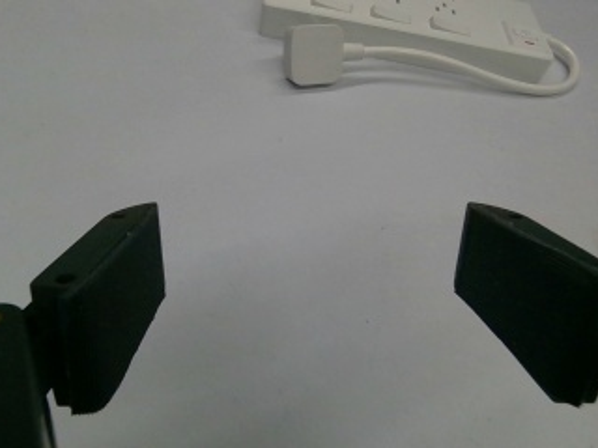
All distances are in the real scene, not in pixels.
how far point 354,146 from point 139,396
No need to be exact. About 7 inches apart.
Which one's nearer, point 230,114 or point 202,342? Closer: point 202,342
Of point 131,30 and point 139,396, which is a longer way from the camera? Probably point 131,30.
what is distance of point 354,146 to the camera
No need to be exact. Depth: 10 inches.
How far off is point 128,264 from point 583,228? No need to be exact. About 10 inches, straight-line.
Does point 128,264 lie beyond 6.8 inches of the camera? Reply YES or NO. NO
